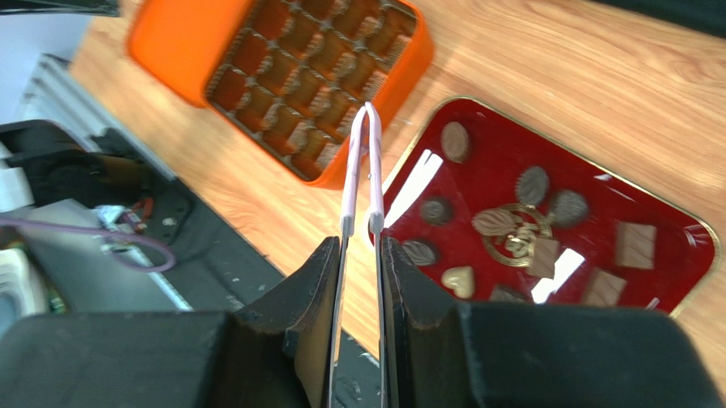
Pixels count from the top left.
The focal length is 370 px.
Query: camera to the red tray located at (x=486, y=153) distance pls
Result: 333 mm
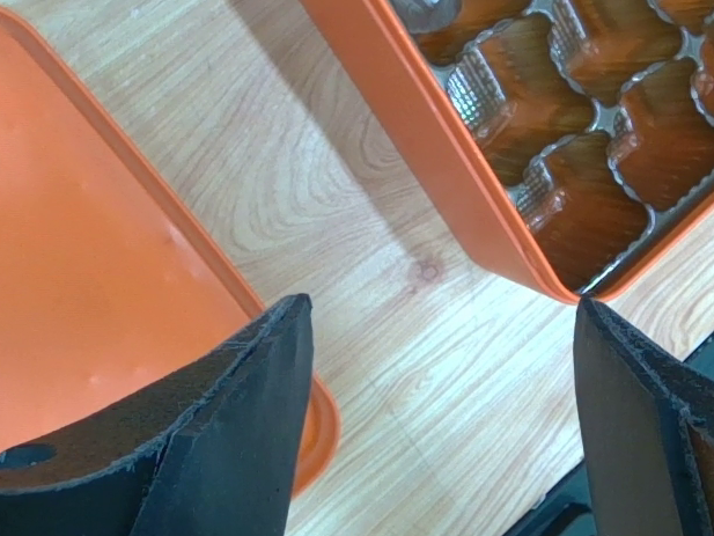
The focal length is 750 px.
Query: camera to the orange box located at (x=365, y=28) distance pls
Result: 211 mm
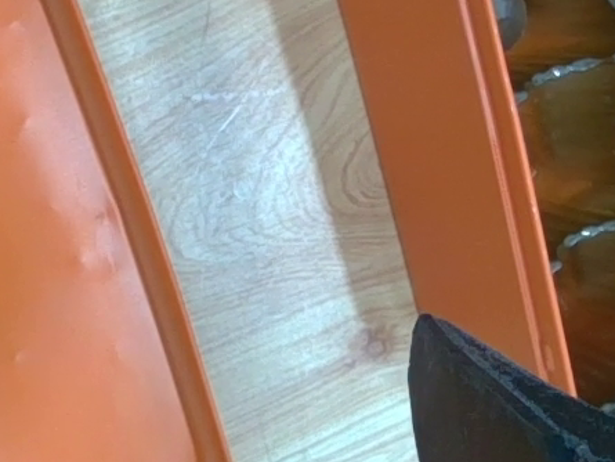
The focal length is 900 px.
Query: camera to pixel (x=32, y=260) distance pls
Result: 216 mm
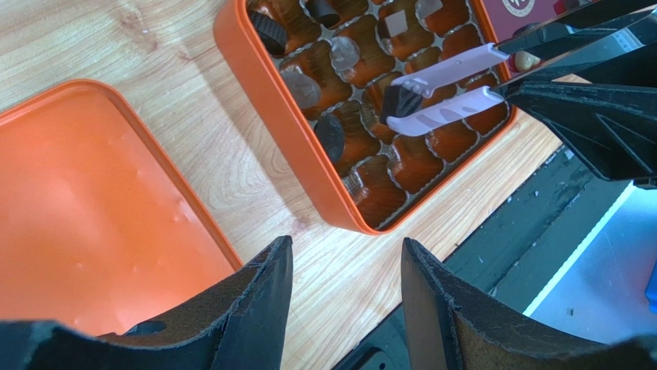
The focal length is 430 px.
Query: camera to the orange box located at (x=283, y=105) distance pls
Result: 265 mm
